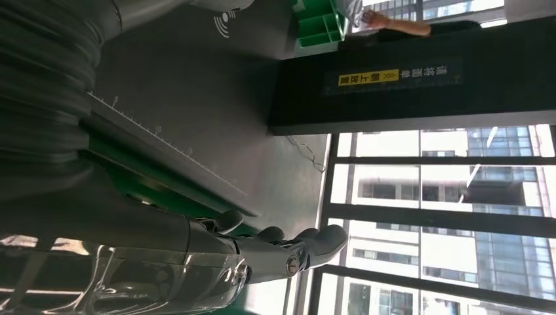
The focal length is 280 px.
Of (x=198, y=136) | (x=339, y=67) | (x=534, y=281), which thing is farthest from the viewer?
(x=534, y=281)

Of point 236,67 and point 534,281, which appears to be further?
point 534,281

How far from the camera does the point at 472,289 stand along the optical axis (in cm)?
108.1

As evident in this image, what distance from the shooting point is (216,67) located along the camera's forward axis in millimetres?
276

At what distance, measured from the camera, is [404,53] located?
0.330 m

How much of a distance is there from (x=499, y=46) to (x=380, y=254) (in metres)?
1.126

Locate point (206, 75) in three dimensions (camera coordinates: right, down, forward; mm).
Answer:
(-66, -80, 264)

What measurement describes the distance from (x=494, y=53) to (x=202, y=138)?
1.010ft

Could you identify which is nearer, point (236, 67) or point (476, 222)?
point (236, 67)

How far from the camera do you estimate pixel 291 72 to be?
385 millimetres

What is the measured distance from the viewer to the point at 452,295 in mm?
1103

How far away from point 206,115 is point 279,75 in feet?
0.531

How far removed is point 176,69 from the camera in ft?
0.766

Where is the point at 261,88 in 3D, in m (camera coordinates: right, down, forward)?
(-0.019, -0.090, 0.351)

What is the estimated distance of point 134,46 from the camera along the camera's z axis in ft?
0.658

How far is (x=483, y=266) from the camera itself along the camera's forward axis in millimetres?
1093

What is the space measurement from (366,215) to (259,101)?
1.092 meters

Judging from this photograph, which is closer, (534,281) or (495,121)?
(495,121)

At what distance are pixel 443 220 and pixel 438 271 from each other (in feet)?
0.680

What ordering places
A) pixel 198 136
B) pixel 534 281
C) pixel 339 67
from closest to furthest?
pixel 198 136 → pixel 339 67 → pixel 534 281

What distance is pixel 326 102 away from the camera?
1.121 feet

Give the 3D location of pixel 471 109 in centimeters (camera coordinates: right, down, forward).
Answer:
(19.2, -5.1, 27.7)

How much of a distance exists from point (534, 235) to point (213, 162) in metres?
1.304
